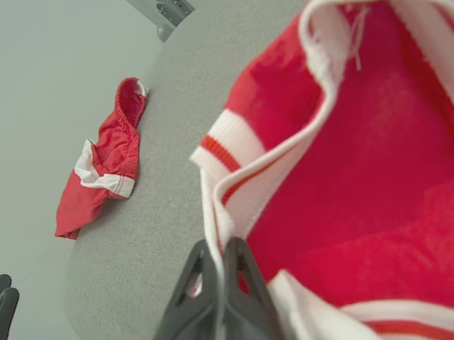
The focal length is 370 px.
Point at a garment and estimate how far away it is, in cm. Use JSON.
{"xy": [102, 178], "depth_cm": 42.6}
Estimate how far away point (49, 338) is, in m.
0.885
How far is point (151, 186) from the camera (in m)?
0.406
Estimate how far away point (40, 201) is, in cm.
84.1
